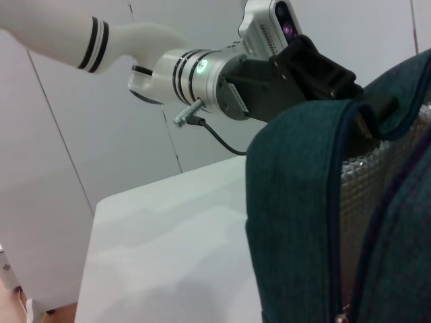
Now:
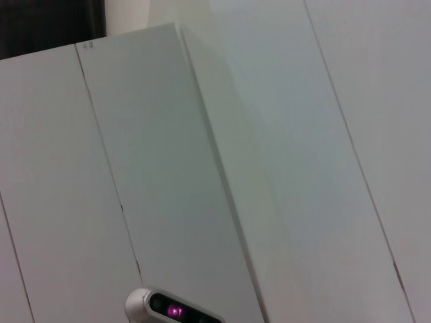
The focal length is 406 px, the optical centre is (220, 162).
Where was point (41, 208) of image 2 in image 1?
out of view
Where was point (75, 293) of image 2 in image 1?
[86, 80]
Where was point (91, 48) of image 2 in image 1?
out of view
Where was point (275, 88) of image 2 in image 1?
out of view
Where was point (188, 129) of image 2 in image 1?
out of view
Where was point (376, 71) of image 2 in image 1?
out of view
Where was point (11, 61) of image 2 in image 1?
out of view
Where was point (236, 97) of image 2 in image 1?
out of view
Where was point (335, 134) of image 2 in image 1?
out of view
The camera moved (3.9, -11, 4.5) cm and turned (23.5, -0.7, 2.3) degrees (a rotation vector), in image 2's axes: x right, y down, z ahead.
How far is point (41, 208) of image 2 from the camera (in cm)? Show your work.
In image 1: out of view, so can't triangulate
Estimated depth ≈ 137.0 cm
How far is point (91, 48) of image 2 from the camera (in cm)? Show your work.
In image 1: out of view, so can't triangulate
Estimated depth ≈ 142.9 cm
